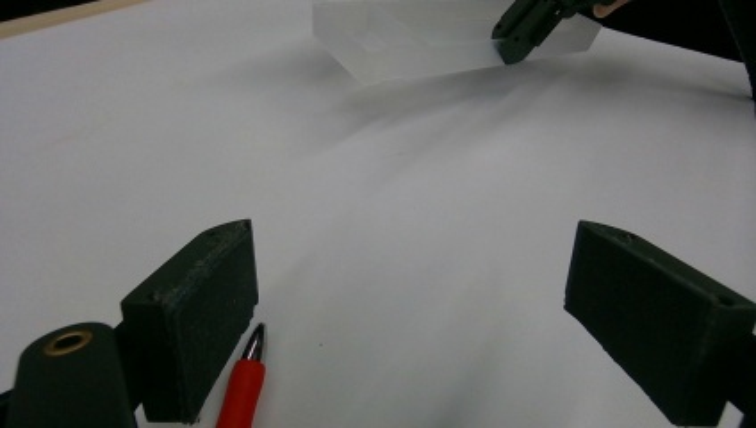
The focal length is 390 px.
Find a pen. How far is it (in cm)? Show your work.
Location: (248, 373)
Edge pixels: (233, 373), (262, 381)
Size in the image = √((262 − 233)² + (381 − 373)²) = 30 px
True size ≈ 1.0 cm
Depth = focal length × true size / size in the image = 390 × 1.0 / 30 = 13.0 cm
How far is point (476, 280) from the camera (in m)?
0.182
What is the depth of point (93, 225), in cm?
18.6
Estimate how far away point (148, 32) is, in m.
0.328
